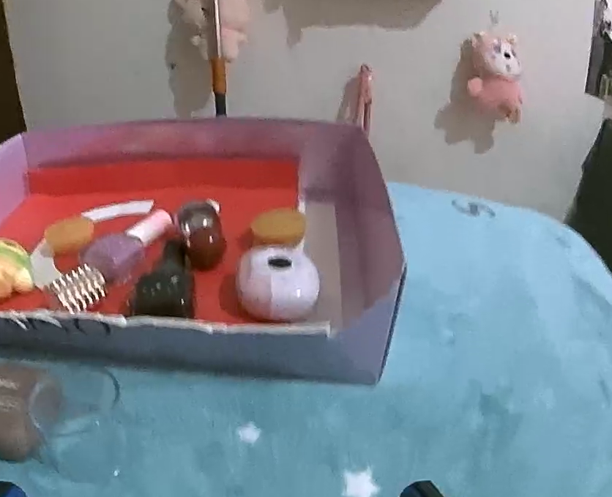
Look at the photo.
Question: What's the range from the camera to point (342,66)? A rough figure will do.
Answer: It's roughly 1195 millimetres from the lens.

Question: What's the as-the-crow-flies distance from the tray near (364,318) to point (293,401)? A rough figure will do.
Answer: Roughly 53 millimetres.

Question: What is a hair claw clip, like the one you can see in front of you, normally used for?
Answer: A hair claw clip is normally used to hold hair in place.

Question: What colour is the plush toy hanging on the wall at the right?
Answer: The plush toy hanging on the right is pink.

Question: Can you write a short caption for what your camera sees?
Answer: An open box of small bottles and trinkets rests on a soft, star-patterned surface, with plush toys hanging on the wall behind.

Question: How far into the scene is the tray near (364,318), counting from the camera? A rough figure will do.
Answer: About 184 millimetres from the camera.

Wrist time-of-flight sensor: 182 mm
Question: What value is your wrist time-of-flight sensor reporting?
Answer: My wrist time-of-flight sensor is reporting 182 mm.

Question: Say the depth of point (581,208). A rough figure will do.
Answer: About 1289 millimetres from the camera.

